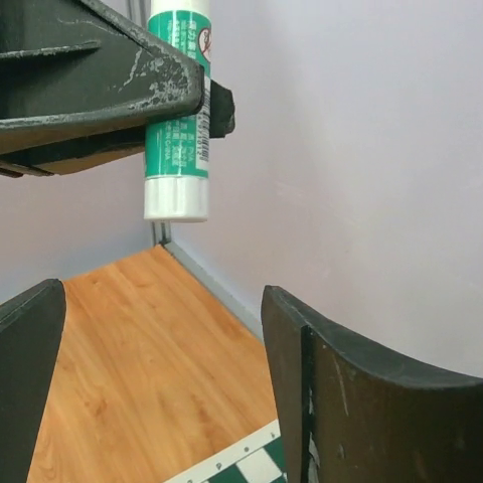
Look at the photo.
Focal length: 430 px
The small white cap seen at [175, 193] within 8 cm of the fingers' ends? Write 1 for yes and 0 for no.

1

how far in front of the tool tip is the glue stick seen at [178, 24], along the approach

4.3 cm

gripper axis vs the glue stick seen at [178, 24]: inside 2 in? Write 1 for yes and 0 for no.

0

